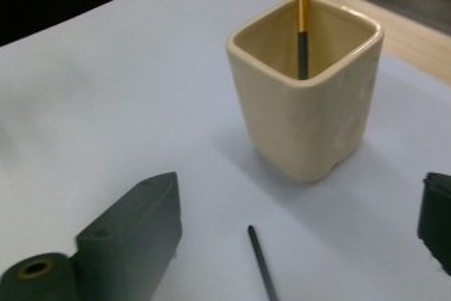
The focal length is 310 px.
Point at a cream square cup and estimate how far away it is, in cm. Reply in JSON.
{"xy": [305, 116], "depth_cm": 18.7}
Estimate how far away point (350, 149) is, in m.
0.255
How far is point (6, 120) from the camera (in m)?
0.351
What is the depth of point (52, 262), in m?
0.062
